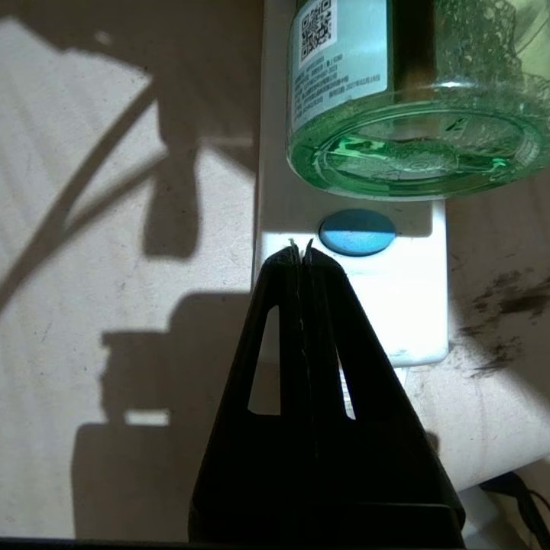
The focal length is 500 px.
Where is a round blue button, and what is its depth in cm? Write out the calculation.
Location: (357, 232)
Endpoints: (317, 232), (396, 232)
Size in pixels = 396 - 317 = 79 px
True size ≈ 2.3 cm
Distance = focal length * true size / size in pixels = 500 * 2.3 / 79 = 14.6 cm
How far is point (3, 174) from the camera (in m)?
0.175
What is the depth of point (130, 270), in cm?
17.4
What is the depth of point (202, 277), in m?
0.175
